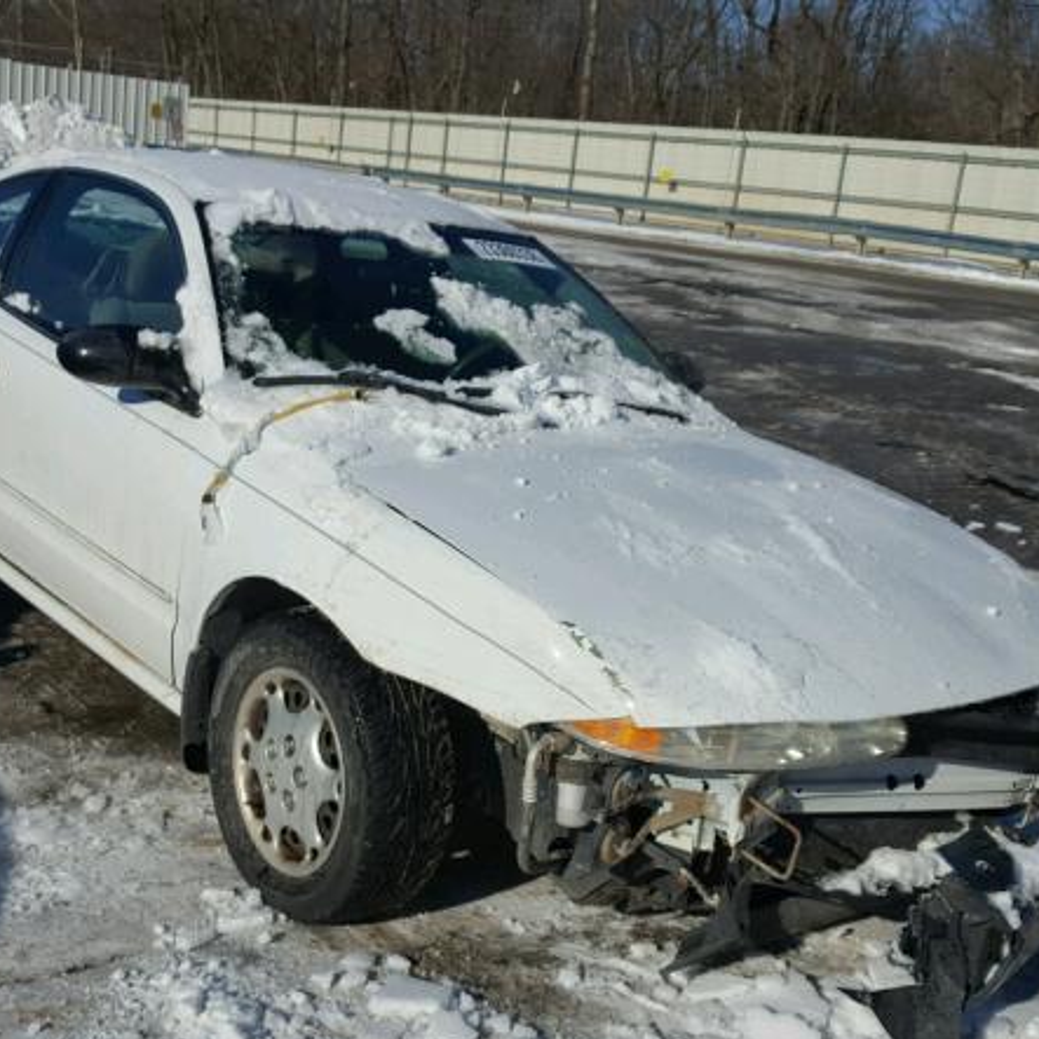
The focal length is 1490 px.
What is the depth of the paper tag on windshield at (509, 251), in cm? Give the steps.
Edges: (467, 247), (550, 261)
Physical size ≈ 27.3 cm
Size in the image = √((550 - 467)² + (261 - 247)²) = 84 px
Depth = focal length · physical size / size in the image = 1490 · 27.3 / 84 = 484.2 cm
